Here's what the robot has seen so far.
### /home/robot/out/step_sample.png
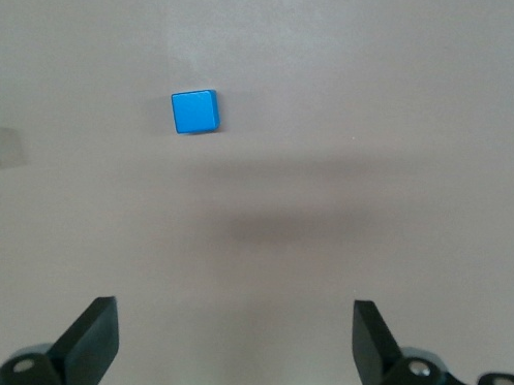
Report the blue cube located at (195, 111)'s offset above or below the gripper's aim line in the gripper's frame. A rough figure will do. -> up by 83 mm
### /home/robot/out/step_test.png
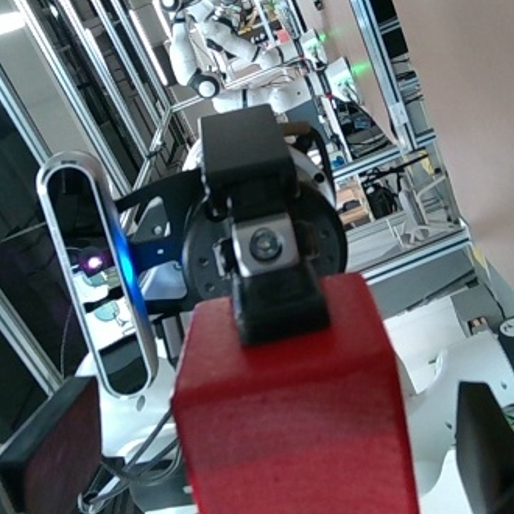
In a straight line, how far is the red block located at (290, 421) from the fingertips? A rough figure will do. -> 34 mm
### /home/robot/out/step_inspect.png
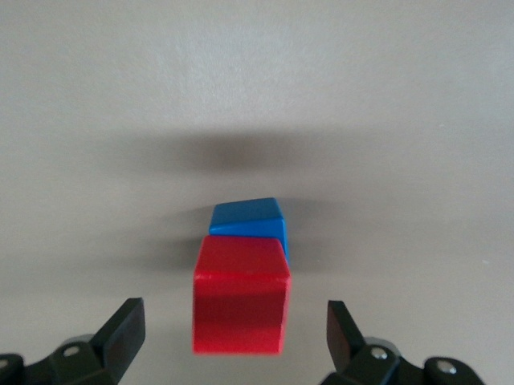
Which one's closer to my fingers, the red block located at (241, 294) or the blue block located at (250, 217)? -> the red block
